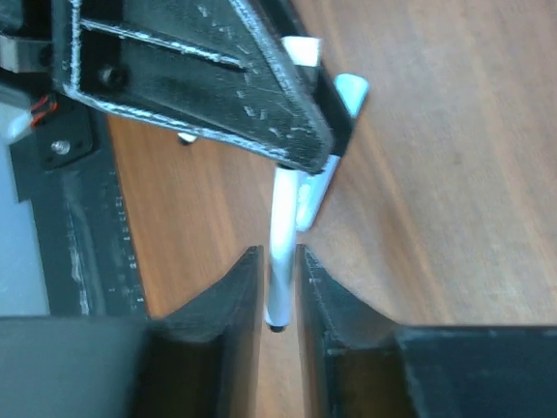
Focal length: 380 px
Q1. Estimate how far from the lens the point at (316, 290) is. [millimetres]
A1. 97 millimetres.

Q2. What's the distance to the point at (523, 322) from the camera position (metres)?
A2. 0.239 metres.

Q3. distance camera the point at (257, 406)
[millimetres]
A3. 300 millimetres.

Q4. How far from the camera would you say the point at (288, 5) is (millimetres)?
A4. 122 millimetres.

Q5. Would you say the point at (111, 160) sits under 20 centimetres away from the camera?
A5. No.

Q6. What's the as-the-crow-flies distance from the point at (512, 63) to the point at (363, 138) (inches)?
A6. 4.3 inches.

